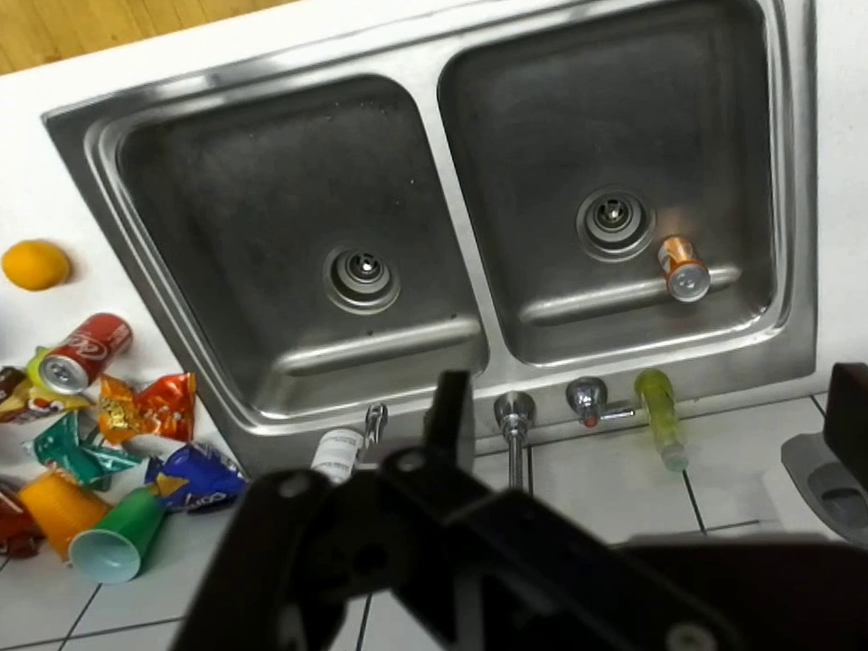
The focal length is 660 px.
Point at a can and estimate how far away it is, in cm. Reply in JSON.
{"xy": [80, 358], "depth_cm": 76.7}
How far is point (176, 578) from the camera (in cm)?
88.9
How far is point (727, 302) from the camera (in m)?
0.916
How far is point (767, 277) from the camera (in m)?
0.870
